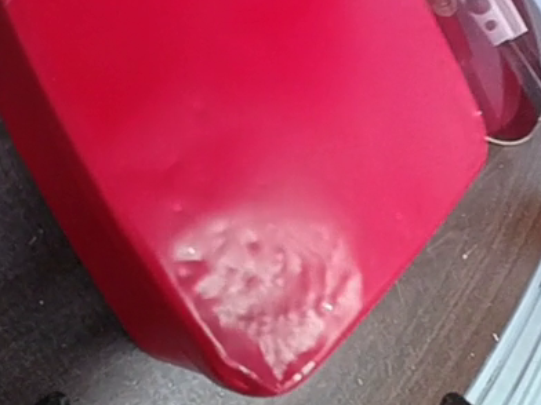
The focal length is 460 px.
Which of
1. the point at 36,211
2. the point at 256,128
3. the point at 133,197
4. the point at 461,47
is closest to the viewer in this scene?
the point at 133,197

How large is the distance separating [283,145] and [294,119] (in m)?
0.01

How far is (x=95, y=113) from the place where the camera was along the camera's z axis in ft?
0.35

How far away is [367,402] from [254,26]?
0.19 meters

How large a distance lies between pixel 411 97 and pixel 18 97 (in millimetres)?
144

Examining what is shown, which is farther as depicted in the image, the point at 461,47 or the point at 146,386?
the point at 461,47

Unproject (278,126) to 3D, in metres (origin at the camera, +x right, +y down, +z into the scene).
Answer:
(0.002, -0.023, 0.136)

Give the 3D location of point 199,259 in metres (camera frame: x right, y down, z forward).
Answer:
(-0.018, 0.015, 0.116)

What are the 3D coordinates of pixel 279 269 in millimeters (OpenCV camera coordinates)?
(3, 19, 129)

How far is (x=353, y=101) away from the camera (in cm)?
15.8

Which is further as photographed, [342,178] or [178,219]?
[342,178]

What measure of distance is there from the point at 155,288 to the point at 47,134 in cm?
5.0

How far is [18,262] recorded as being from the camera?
149mm

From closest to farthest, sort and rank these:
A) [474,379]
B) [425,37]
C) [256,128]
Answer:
1. [256,128]
2. [425,37]
3. [474,379]

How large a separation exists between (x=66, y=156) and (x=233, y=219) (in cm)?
4.7

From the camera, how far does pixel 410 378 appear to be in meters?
0.24

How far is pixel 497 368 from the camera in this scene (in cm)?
29.2

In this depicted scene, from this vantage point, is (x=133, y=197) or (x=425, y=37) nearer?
(x=133, y=197)

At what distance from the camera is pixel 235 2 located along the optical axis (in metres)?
0.14

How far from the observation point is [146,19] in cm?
11.7

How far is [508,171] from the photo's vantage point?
0.35 meters

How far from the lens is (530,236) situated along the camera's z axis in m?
0.35

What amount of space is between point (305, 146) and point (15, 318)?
0.383 feet
